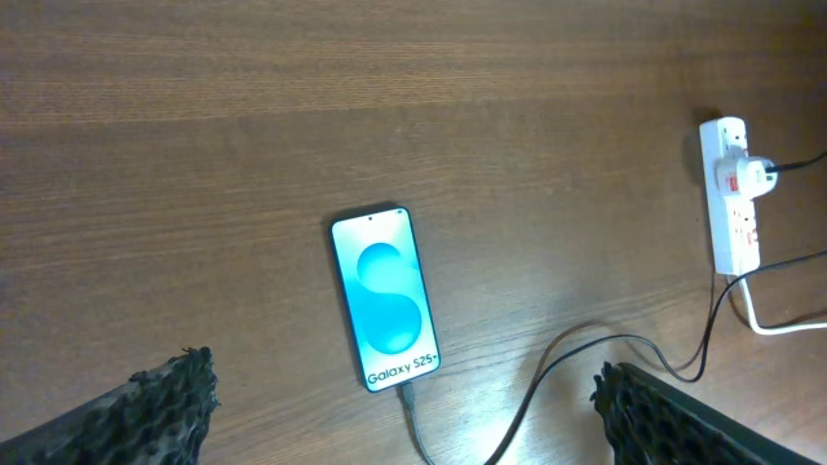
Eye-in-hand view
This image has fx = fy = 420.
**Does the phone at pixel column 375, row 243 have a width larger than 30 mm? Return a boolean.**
true

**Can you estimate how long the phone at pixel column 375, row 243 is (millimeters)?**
155 mm

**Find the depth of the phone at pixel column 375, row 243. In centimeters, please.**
37.6 cm

